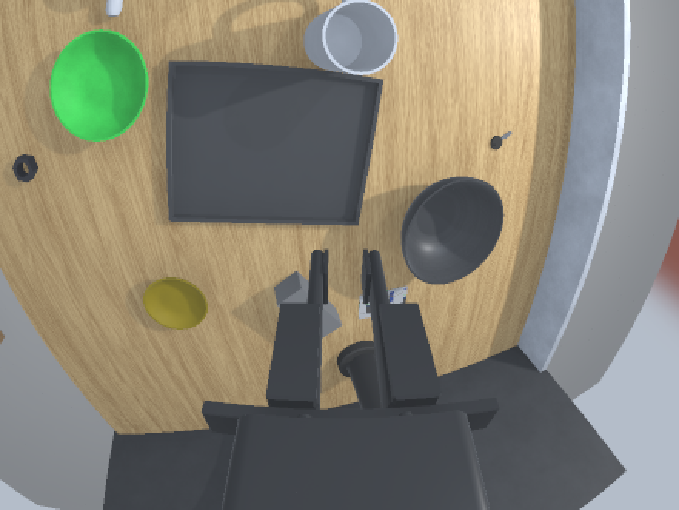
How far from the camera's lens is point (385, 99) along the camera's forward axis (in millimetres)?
408

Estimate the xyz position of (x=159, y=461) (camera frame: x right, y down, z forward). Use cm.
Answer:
(-37.5, 45.7, 59.3)

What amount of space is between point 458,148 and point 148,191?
1.414 feet

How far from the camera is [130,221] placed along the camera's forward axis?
0.402m

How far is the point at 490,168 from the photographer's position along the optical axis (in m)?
0.505

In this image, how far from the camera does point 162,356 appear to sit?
0.536 metres

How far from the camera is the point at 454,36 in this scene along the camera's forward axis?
1.251ft

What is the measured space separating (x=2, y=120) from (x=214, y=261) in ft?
1.209

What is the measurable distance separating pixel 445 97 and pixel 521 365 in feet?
2.185

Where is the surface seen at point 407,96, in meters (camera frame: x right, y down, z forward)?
(0.090, -0.203, 0.412)

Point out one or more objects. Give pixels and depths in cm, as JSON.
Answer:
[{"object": "bowl", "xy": [451, 228], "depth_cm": 53.8}, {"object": "tray", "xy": [268, 144], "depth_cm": 39.8}, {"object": "block", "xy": [299, 295], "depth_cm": 47.9}, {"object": "mug", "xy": [353, 34], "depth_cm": 35.1}]

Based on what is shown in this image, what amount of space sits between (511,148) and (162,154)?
513mm

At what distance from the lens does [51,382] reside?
66.03 inches

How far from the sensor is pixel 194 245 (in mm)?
446

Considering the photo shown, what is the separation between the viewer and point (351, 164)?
440mm
